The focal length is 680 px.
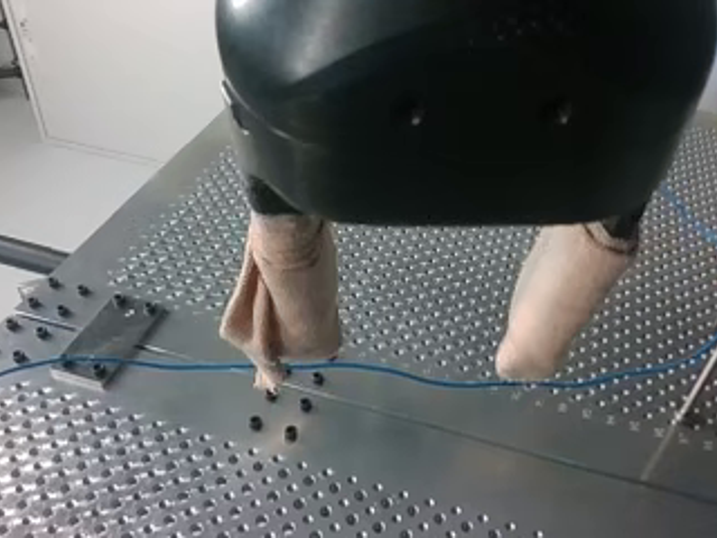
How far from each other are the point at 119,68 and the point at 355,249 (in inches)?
54.19

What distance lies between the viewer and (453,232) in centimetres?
75.5

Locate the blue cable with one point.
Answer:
(413, 377)

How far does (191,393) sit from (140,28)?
1433 millimetres

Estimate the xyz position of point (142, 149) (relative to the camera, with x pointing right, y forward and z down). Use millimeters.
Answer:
(-615, 1993, -341)

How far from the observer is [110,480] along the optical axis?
499mm

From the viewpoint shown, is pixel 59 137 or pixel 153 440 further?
pixel 59 137

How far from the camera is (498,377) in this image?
23.27 inches

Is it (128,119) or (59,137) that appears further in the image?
(59,137)

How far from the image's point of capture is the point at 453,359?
23.92 inches

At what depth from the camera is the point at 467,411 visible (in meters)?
0.562

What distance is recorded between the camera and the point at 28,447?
1.702 feet

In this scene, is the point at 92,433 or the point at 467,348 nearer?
the point at 92,433

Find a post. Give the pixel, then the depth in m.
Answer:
[713,357], 0.520 m

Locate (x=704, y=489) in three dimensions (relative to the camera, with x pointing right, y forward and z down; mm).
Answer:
(268, 513, 171)

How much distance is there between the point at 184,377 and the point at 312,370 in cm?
10.6

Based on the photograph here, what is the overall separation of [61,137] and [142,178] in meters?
0.295

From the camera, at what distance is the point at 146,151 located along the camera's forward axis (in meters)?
1.991

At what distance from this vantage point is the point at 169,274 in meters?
0.678
